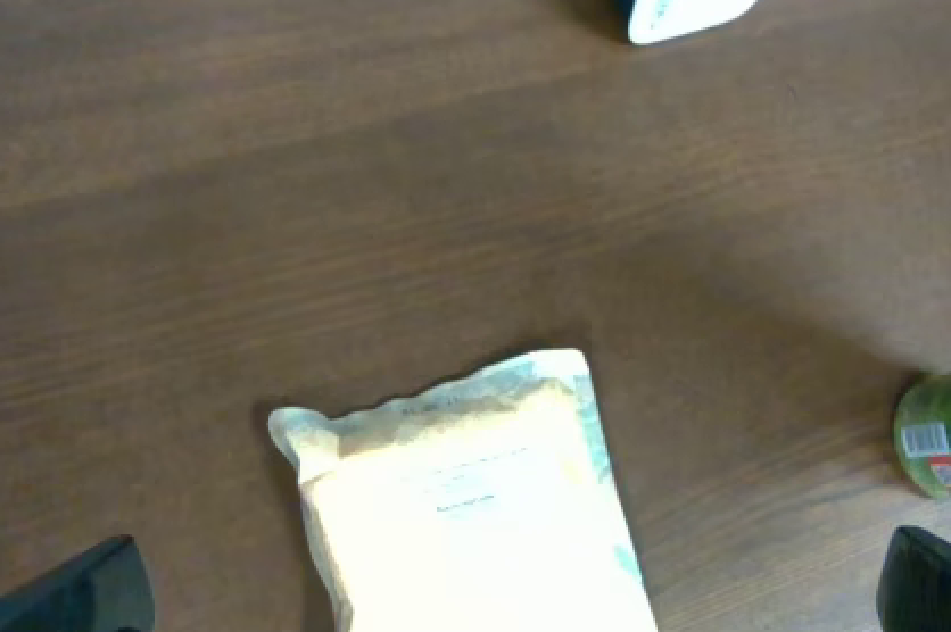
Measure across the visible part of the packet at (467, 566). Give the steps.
Actual size ≈ 13.3 cm
Endpoints: (333, 597), (626, 530)
Size in pixels = √((626 − 333)² + (597 − 530)²) = 301 px
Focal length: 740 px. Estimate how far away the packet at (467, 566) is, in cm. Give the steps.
Distance = focal length × actual size ÷ size in pixels = 740 × 13.3 ÷ 301 = 32.7 cm
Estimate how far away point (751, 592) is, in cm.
35.7
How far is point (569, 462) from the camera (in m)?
0.34
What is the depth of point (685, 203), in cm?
40.8
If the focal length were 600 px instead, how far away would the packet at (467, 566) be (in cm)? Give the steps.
Distance = focal length × actual size ÷ size in pixels = 600 × 13.3 ÷ 301 = 26.5 cm
